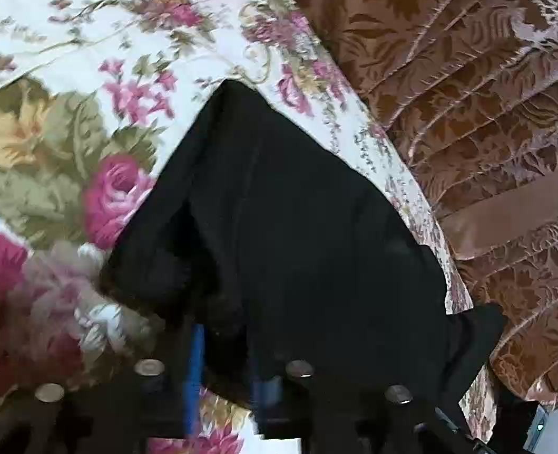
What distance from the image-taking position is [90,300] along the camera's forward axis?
118 mm

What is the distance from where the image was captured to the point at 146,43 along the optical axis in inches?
7.80

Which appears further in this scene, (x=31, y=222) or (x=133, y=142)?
(x=133, y=142)

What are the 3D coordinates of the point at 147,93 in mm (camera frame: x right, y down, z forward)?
(-82, -87, 185)

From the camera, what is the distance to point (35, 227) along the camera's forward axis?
0.348 feet

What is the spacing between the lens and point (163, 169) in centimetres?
17.4

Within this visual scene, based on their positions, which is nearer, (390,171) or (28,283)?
(28,283)

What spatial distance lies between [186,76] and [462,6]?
44.8 cm

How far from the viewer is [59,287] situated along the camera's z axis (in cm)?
10.9

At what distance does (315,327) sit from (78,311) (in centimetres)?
15.0

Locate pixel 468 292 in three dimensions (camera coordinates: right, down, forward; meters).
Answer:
(0.558, 0.186, 0.818)

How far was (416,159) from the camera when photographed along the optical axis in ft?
2.05

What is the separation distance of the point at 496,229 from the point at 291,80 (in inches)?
22.43

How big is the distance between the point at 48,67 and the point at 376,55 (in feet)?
1.65

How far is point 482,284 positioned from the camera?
0.81m

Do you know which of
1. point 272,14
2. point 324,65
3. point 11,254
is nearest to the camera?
point 11,254

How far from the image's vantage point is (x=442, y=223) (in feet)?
2.25
